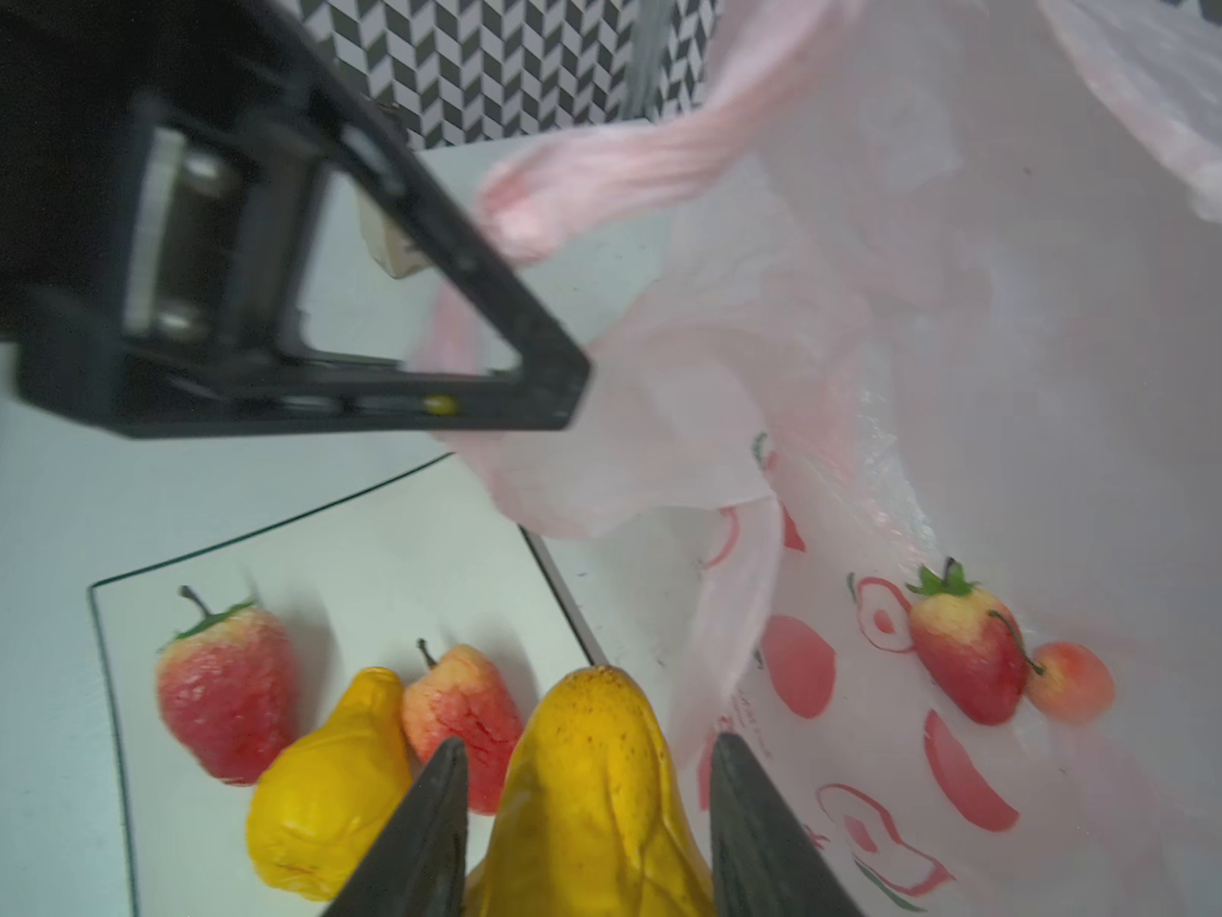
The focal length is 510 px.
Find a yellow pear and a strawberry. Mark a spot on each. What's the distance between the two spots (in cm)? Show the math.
Yellow pear: pixel (334, 788), depth: about 20.4 cm
Strawberry: pixel (964, 628), depth: about 30.1 cm
Gap across the image: about 33.0 cm
Depth gap = 30.1 - 20.4 = 9.7 cm
Distance = sqrt(gap across the image^2 + depth gap^2) = sqrt(33.0^2 + 9.7^2) = 34.4 cm
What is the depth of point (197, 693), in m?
0.224
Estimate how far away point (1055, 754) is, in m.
0.285
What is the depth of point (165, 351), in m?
0.079
